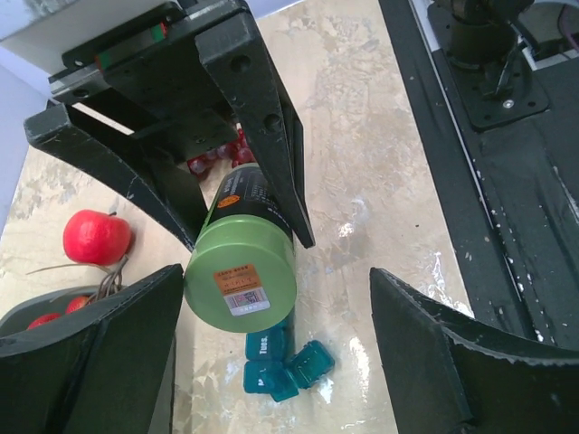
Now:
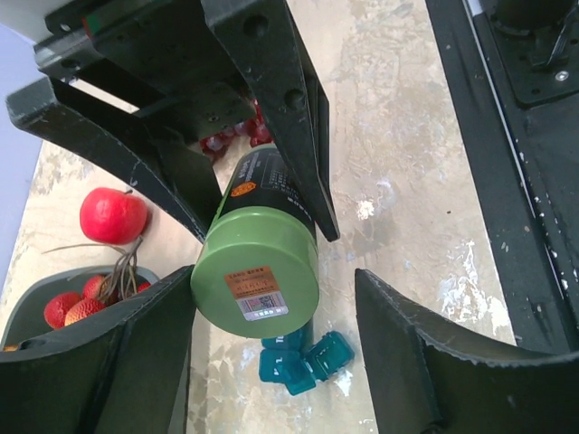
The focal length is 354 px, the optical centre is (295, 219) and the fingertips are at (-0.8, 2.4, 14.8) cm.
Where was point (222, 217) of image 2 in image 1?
[210, 225]
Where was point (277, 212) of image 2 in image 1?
[259, 220]
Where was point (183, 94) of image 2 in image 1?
[175, 119]
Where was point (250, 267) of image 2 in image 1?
[236, 265]
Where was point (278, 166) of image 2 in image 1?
[258, 182]
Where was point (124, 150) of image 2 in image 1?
[124, 166]
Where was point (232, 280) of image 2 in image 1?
[220, 278]
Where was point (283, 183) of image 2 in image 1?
[264, 195]
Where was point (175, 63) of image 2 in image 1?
[172, 93]
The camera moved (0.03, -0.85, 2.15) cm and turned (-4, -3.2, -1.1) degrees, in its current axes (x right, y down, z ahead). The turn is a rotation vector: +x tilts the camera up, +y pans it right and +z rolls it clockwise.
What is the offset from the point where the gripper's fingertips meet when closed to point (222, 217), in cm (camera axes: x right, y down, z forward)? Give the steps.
Match in image 1: (210, 225)
Lens distortion: small
With the camera's turn undone = (210, 225) rotated by (4, 3.2, 1.1) degrees = (231, 199)
Disparity in y = 199 − 217 = -18 px
Pixels from centre = 199 − 219 = -20 px
Depth = (focal length × move down − pixels from centre × move ahead) ÷ disparity = (354 × (-0.85) − (-20) × 2.15) ÷ (-18) = (-300.9 − (-43)) ÷ (-18) = -257.9 ÷ (-18) = 14.3 cm
Right of the camera = (x − centre x) × depth ÷ focal length = (222 − 295) × 14.3 ÷ 354 = -2.9 cm
Down from the camera = (y − centre y) × depth ÷ focal length = (217 − 219) × 14.3 ÷ 354 = -0.1 cm
Offset = (right, down, depth) − fingertips = (-2.9, -0.1, 14.3) − (-0.8, 2.4, 14.8) = (-2.1, -2.5, -0.5) cm
Would the fingertips close on that exact spot? no
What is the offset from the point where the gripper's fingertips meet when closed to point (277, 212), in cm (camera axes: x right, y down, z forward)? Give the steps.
Match in image 1: (259, 220)
Lens distortion: small
With the camera's turn undone = (259, 220) rotated by (4, 3.2, 1.1) degrees = (279, 195)
Disparity in y = 195 − 212 = -17 px
Pixels from centre = 195 − 219 = -24 px
Depth = (focal length × move down − pixels from centre × move ahead) ÷ disparity = (354 × (-0.85) − (-24) × 2.15) ÷ (-17) = (-300.9 − (-51.6)) ÷ (-17) = -249.3 ÷ (-17) = 14.7 cm
Right of the camera = (x − centre x) × depth ÷ focal length = (277 − 295) × 14.7 ÷ 354 = -0.7 cm
Down from the camera = (y − centre y) × depth ÷ focal length = (212 − 219) × 14.7 ÷ 354 = -0.3 cm
Offset = (right, down, depth) − fingertips = (-0.7, -0.3, 14.7) − (-0.8, 2.4, 14.8) = (0.1, -2.7, -0.1) cm
Would the fingertips close on that exact spot? no
